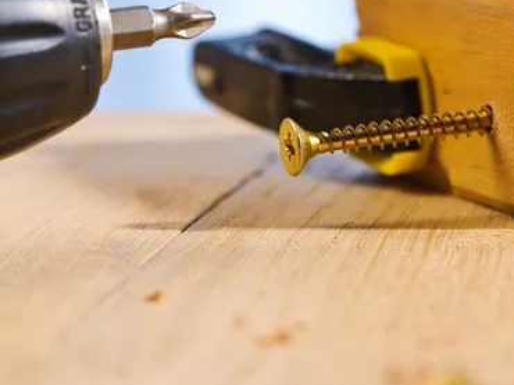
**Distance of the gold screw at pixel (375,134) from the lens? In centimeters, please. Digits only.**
31

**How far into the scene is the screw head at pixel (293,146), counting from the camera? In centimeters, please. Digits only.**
31

